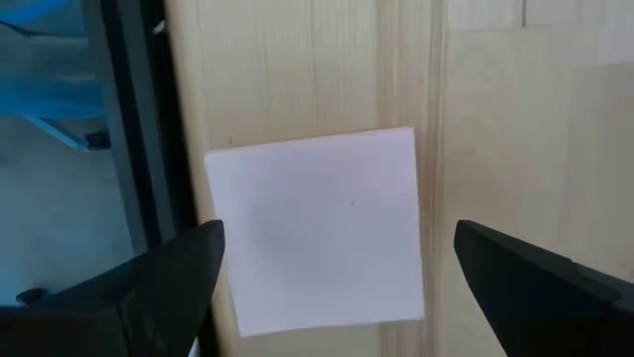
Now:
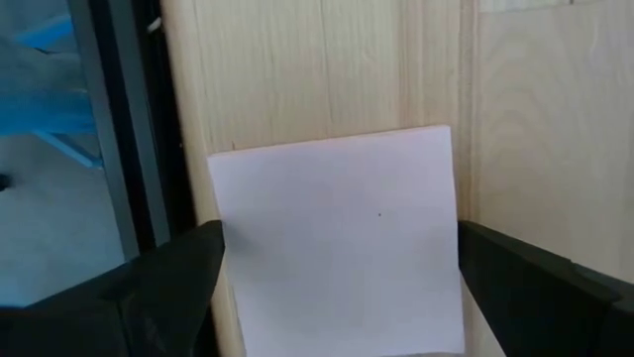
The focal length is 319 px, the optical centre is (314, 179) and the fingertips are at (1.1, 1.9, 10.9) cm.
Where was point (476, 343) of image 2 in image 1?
[437, 311]
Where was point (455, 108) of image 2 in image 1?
[424, 112]
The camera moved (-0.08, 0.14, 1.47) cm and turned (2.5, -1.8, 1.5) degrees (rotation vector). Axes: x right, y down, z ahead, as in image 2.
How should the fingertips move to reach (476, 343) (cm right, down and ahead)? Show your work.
Match in image 1: (437, 311)
Lens distortion: small
Without the rotation = (437, 311) rotated by (-2.5, 1.8, -1.5) degrees = (455, 326)
Parallax in x = 455 − 476 = -21 px
Pixels from centre = 455 − 314 = 141 px
Depth = (focal length × move right − pixels from centre × move ahead) ÷ parallax = (319 × (-0.08) − 141 × 1.47) ÷ (-21) = (-25.52 − 207.27) ÷ (-21) = -232.79 ÷ (-21) = 11.1 cm
Right of the camera = (x − centre x) × depth ÷ focal length = (476 − 314) × 11.1 ÷ 319 = 5.6 cm
Down from the camera = (y − centre y) × depth ÷ focal length = (343 − 179) × 11.1 ÷ 319 = 5.7 cm
From the fingertips = (right, down, depth) − fingertips = (5.6, 5.7, 11.1) − (1.1, 1.9, 10.9) = (4.5, 3.8, 0.2) cm
Between the fingers? no
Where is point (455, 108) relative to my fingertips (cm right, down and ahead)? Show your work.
Match in image 1: (424, 112)
Lens distortion: small
Without the rotation = (424, 112) rotated by (-2.5, 1.8, -1.5) degrees = (433, 123)
Parallax in x = 433 − 455 = -22 px
Pixels from centre = 433 − 314 = 119 px
Depth = (focal length × move right − pixels from centre × move ahead) ÷ parallax = (319 × (-0.08) − 119 × 1.47) ÷ (-22) = (-25.52 − 174.93) ÷ (-22) = -200.45 ÷ (-22) = 9.1 cm
Right of the camera = (x − centre x) × depth ÷ focal length = (455 − 314) × 9.1 ÷ 319 = 4.0 cm
Down from the camera = (y − centre y) × depth ÷ focal length = (108 − 179) × 9.1 ÷ 319 = -2.0 cm
From the fingertips = (right, down, depth) − fingertips = (4.0, -2.0, 9.1) − (1.1, 1.9, 10.9) = (2.9, -3.9, -1.8) cm
Between the fingers? no
